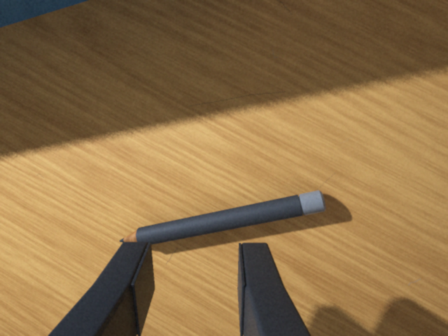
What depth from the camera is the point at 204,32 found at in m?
0.140

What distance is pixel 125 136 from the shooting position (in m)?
0.156

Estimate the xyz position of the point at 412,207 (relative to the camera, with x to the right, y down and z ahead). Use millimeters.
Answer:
(85, 18, 136)

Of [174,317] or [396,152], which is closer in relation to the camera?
[396,152]

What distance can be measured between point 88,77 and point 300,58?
0.347 feet

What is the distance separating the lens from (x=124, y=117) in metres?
0.155

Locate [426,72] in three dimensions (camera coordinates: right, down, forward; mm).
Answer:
(85, -40, 126)

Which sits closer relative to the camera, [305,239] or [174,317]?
[305,239]

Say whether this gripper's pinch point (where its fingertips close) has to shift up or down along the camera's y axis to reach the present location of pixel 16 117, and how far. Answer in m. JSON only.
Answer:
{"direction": "up", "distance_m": 0.064}

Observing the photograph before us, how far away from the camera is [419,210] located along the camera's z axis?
0.136 m

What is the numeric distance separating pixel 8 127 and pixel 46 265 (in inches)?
3.25

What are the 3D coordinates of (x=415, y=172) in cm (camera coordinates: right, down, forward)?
(8.5, 0.2, 13.3)

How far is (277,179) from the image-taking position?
14.5 cm

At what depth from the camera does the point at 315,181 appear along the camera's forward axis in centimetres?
14.2

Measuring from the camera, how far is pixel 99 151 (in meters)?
0.160

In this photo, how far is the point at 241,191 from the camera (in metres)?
0.149

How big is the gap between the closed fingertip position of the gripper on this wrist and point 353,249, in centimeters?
8.0

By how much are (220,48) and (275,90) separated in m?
0.032

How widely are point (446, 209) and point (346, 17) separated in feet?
0.311

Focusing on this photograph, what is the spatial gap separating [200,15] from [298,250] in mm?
122

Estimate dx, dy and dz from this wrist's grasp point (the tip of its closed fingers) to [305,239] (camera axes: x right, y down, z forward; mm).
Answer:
(50, -1, 37)

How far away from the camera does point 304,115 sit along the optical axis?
138mm

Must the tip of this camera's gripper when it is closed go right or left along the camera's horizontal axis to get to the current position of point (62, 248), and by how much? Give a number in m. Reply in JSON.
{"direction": "left", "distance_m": 0.084}
